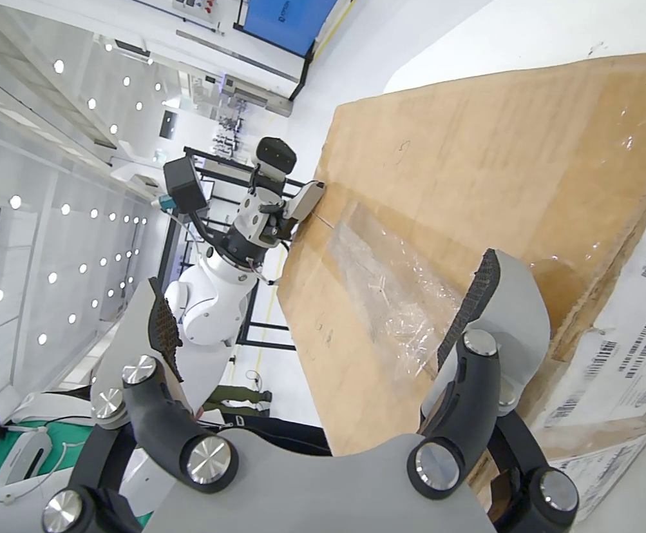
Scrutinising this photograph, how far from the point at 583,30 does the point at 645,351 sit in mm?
300

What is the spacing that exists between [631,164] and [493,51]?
36.1cm

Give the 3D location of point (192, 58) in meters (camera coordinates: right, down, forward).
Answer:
(-1.644, -2.576, 3.693)

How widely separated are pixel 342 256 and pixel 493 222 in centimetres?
13.9

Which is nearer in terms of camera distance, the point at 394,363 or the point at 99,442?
the point at 99,442

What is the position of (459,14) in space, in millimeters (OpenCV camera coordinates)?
(684, -1280, 1420)

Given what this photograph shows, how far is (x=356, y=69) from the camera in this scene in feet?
8.614

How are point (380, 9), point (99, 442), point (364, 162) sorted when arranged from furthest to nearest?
point (380, 9) → point (364, 162) → point (99, 442)

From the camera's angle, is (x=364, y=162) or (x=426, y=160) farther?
(x=364, y=162)

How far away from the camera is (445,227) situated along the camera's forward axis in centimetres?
15.2

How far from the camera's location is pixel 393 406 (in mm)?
165

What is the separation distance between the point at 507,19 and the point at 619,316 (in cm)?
40.3

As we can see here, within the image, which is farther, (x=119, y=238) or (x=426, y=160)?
(x=119, y=238)

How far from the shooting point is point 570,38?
250 mm

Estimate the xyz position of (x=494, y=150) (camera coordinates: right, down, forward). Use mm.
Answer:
(76, -51, 130)

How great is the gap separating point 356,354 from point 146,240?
22.088ft

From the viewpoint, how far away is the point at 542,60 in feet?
0.908

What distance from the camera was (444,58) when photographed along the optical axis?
427 millimetres

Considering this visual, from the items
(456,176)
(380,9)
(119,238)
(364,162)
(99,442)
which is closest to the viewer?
(99,442)

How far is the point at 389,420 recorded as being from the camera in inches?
6.54

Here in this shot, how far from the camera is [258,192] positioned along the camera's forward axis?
385mm

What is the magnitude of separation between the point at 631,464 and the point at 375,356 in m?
0.188

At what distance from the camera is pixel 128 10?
3191 mm
